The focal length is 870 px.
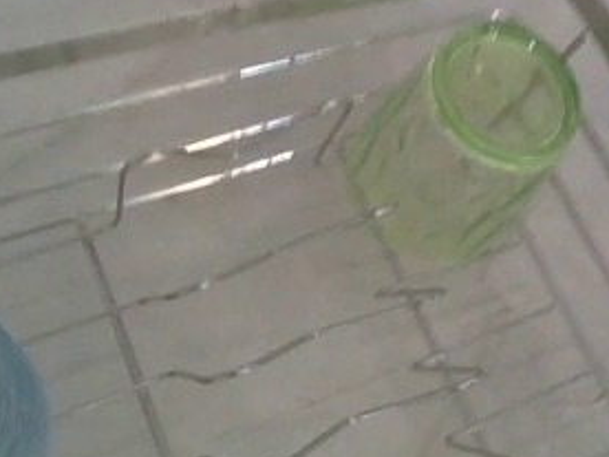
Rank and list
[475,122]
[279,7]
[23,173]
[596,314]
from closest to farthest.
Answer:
[475,122] < [23,173] < [596,314] < [279,7]

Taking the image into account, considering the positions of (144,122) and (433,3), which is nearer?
(144,122)

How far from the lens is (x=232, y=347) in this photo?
34.7 cm

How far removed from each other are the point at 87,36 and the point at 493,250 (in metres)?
0.204

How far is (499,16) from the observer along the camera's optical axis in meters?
0.435

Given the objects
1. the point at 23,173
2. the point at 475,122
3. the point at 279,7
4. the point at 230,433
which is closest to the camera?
the point at 475,122

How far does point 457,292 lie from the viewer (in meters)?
0.374

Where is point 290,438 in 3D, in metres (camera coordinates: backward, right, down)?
(-0.337, -0.005, 0.080)

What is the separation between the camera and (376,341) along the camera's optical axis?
359mm

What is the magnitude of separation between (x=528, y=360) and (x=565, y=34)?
180mm

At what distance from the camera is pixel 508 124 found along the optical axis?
293 mm

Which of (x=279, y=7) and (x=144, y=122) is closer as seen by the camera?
(x=144, y=122)

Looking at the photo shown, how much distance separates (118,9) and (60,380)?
0.561ft

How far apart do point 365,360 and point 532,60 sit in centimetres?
13.7

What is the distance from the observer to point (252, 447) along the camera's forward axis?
33.3 cm

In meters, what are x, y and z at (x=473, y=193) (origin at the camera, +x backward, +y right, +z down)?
(-0.302, 0.060, -0.013)

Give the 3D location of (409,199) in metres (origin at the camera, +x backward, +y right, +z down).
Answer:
(-0.331, 0.040, -0.011)

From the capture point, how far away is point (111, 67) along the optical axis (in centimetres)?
38.6

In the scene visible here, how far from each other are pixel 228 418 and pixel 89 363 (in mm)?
56

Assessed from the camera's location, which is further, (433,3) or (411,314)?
(433,3)

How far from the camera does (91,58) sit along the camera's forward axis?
0.386m

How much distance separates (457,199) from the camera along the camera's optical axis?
0.311 metres

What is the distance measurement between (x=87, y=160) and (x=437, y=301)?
0.159m
